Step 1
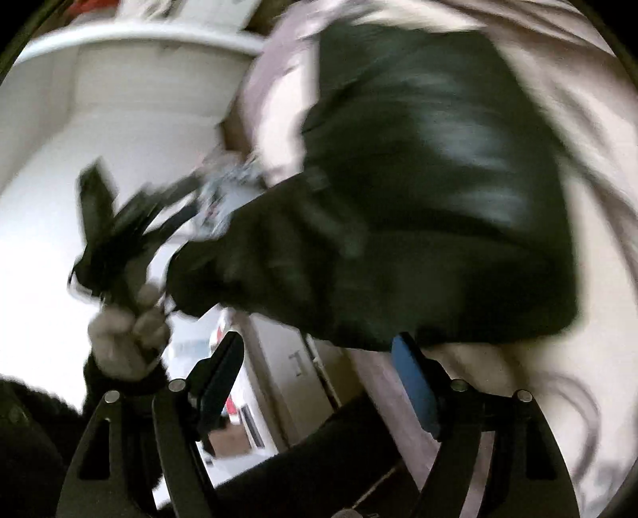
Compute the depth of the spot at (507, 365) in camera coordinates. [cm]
10.8

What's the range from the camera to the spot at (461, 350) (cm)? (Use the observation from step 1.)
13.3

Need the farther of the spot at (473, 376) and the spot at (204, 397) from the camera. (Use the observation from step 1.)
spot at (473, 376)

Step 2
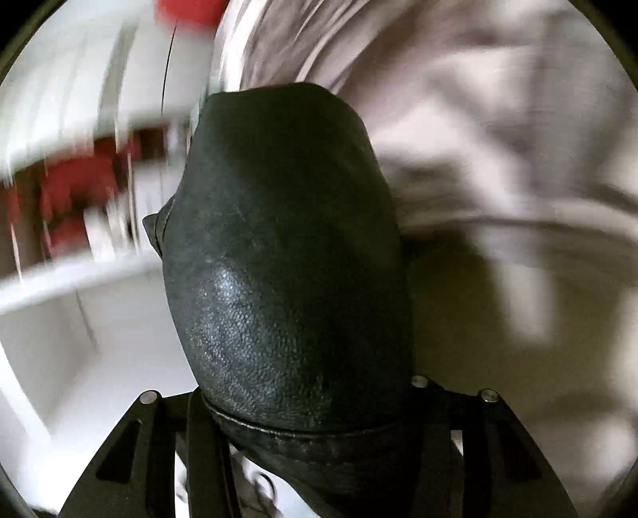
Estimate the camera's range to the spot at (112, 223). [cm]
96.3

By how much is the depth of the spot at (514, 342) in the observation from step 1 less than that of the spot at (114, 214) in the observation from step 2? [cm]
85.4

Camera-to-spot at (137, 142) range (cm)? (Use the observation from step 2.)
94.4

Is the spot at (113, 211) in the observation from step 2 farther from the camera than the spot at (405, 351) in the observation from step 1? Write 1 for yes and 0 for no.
1

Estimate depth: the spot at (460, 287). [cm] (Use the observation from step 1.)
12.1

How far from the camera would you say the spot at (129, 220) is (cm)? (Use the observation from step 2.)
102.9

